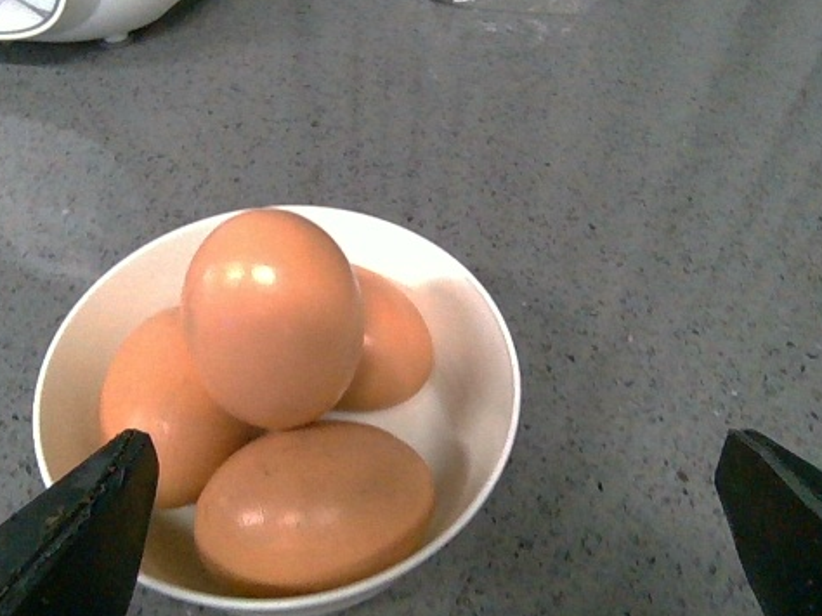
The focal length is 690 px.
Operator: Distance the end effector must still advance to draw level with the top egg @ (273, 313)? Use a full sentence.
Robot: Moving straight along its axis, the tool tip reaches the level of the top egg @ (273, 313) after 45 mm.
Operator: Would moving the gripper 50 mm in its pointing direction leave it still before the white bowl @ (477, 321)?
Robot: yes
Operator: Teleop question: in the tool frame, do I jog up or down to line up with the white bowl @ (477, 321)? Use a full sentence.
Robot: To aim directly at the white bowl @ (477, 321), the end effector must shift, in its own frame, down.
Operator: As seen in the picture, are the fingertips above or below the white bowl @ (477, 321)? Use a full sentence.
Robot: In the picture, the fingertips are below the white bowl @ (477, 321).
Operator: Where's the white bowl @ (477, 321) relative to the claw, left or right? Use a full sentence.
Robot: Horizontally, the white bowl @ (477, 321) is offset from the gripper to the right.
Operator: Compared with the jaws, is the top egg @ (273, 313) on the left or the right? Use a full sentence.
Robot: In this image, the top egg @ (273, 313) sits on the gripper's left.
